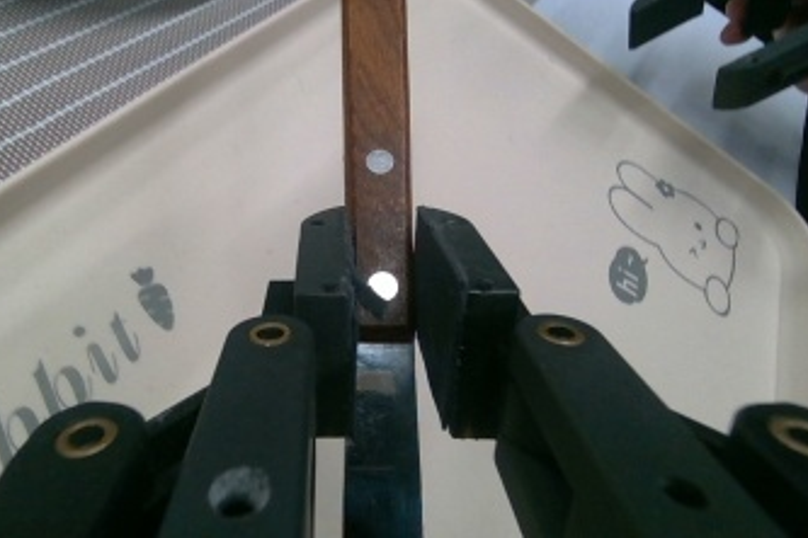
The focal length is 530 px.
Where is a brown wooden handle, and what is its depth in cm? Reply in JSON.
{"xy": [374, 83], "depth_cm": 11.2}
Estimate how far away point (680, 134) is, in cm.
28.1
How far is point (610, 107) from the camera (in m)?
0.28
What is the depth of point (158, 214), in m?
0.17
